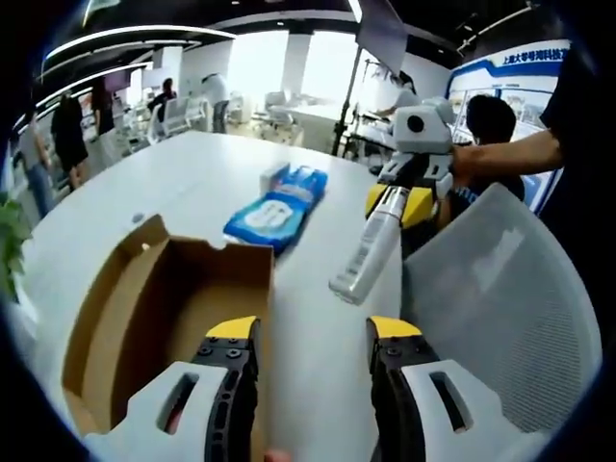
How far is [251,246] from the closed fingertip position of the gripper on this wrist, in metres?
0.145

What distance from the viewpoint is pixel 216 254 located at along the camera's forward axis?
24.8 centimetres

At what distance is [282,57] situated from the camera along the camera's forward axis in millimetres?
3493

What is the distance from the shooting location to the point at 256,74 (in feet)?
12.428

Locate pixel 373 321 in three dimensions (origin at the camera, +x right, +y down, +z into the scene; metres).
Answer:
(0.034, 0.053, 0.106)

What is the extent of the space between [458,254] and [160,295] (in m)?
0.463

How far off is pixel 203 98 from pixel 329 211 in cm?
396.5

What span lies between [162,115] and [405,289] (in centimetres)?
315.6

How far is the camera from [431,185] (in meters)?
0.182

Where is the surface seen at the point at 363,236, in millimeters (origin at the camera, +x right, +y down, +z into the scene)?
(41, 5, 170)

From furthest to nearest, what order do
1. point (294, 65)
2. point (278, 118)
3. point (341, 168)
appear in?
point (294, 65)
point (278, 118)
point (341, 168)

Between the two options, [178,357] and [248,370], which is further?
[178,357]

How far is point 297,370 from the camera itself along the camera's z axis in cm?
21.3

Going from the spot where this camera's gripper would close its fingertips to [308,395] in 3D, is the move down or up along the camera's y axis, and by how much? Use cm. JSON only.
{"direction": "down", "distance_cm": 15.1}

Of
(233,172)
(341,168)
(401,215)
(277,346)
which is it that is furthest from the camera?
(341,168)

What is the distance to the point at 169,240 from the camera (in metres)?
0.224

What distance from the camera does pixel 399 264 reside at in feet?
1.291

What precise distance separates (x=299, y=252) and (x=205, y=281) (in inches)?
6.96

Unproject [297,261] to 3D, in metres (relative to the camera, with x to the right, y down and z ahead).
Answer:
(-0.031, 0.056, 0.359)

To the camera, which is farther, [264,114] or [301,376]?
[264,114]

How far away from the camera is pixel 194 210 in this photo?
16.29 inches

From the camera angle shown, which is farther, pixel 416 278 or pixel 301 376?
pixel 416 278

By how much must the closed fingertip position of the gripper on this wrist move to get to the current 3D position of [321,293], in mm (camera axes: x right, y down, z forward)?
(13, 50, 190)

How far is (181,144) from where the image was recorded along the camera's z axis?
750 millimetres

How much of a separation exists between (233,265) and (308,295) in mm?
124

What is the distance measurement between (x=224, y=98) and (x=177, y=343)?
3982 millimetres

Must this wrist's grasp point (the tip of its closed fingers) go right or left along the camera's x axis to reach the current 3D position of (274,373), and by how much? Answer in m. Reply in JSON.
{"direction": "left", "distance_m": 0.048}
